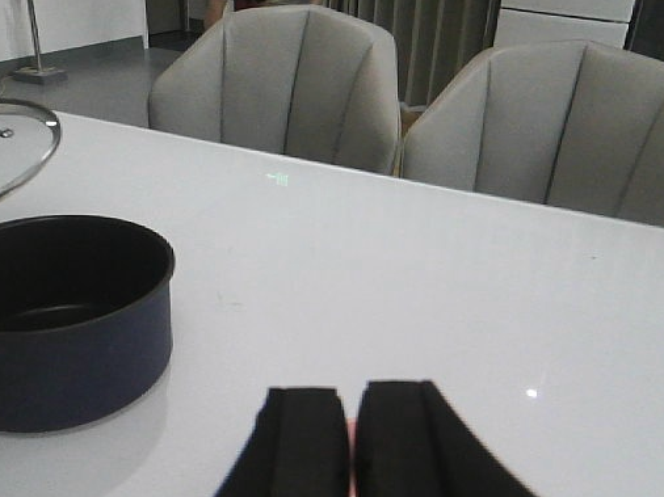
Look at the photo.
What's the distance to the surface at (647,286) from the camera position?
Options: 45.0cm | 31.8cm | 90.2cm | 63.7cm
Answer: 63.7cm
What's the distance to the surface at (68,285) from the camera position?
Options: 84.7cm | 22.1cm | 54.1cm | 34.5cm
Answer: 54.1cm
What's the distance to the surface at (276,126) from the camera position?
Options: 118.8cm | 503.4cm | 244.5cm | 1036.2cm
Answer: 118.8cm
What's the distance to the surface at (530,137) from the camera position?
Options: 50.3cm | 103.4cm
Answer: 103.4cm
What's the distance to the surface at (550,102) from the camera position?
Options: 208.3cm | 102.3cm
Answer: 102.3cm
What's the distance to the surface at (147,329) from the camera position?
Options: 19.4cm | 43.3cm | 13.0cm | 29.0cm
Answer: 43.3cm
